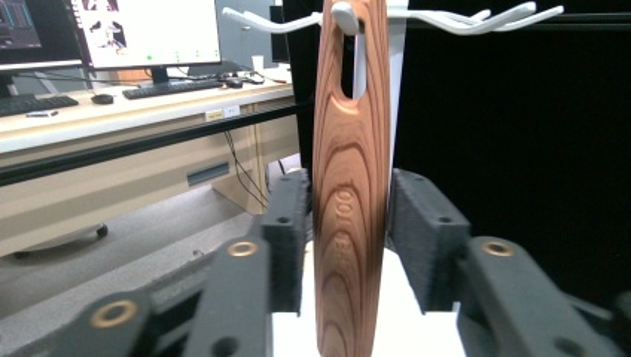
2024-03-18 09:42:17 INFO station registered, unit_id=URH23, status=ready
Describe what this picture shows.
A wood-grained object with a slot near its top hangs on a white hook between two dark gripper fingers, with a desk, monitors and keyboards in the background on the left.
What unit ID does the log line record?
URH23
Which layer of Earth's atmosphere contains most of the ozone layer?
Most of the ozone layer is in the stratosphere.
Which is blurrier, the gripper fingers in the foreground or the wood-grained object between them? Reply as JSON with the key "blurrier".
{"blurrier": "gripper fingers"}
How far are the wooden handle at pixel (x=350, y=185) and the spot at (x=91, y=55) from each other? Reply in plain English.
Best guess: 1.64 m.
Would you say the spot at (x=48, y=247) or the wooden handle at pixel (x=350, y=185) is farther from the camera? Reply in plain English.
The spot at (x=48, y=247) is further.
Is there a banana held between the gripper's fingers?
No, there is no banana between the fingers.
